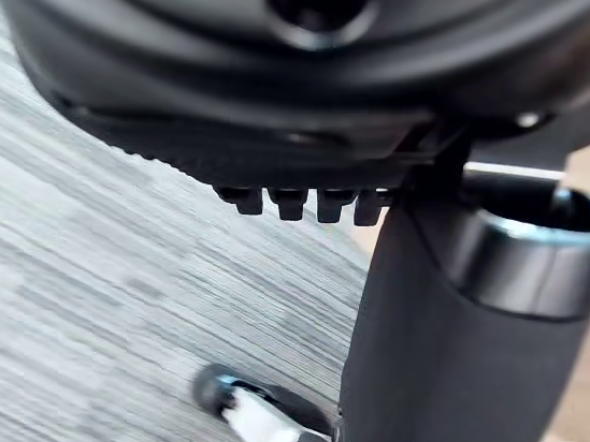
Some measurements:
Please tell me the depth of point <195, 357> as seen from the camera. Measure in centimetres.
40 centimetres
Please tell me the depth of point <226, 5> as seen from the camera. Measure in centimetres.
4 centimetres
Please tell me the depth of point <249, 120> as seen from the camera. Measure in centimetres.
5 centimetres
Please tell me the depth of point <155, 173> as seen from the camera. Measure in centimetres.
46 centimetres
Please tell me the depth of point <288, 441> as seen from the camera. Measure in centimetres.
26 centimetres
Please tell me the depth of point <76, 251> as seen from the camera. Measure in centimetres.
41 centimetres
